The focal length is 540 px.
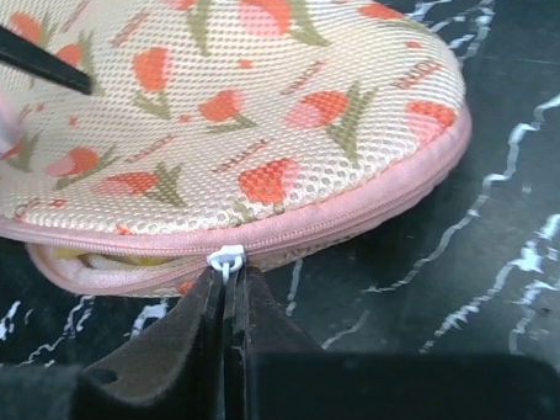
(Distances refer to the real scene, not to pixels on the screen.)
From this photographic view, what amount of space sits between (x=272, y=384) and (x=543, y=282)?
205mm

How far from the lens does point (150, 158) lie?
0.169m

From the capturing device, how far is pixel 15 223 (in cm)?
15.2

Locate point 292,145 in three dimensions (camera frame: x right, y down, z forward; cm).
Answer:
(0.4, -1.9, 16.3)

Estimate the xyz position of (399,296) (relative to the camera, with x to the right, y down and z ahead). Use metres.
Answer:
(0.052, 0.038, 0.234)

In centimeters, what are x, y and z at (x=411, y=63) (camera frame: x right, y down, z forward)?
(4.5, -5.1, 18.7)

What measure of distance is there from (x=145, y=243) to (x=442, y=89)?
0.107 meters

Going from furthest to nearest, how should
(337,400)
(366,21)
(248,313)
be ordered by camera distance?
(366,21), (248,313), (337,400)

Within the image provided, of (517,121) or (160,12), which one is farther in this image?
(517,121)

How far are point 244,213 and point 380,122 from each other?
0.188 ft

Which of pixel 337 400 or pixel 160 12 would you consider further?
pixel 160 12

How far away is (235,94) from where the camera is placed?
0.624ft

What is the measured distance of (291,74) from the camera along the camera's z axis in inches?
7.61

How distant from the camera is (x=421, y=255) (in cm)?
23.4

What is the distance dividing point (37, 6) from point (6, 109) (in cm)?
4.8

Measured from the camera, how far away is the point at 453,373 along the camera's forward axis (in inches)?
1.35

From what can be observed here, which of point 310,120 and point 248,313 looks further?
point 310,120

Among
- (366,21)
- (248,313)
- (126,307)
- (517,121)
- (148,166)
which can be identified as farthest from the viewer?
(126,307)

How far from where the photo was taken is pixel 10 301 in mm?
314

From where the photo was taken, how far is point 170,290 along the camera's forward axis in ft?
0.505

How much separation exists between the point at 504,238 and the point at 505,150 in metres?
0.037

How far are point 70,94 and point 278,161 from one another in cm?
9.3

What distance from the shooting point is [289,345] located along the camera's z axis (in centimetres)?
8.7
